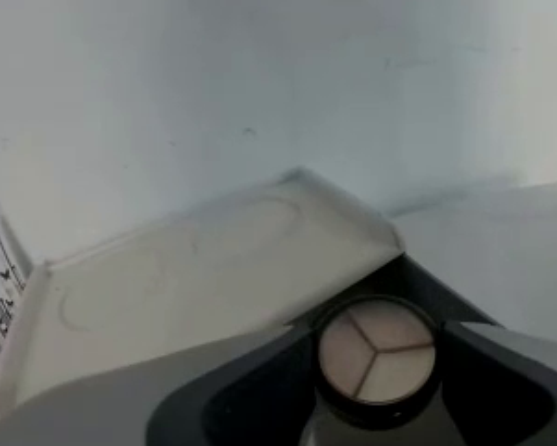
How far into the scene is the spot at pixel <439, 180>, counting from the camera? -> 34.5 cm
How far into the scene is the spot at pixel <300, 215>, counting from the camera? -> 20.4 cm
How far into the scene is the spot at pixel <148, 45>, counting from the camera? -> 18.0 cm
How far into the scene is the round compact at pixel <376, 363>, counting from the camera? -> 8.9 cm
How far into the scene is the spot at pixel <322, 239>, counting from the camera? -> 17.7 cm
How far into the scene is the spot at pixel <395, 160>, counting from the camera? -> 30.1 cm
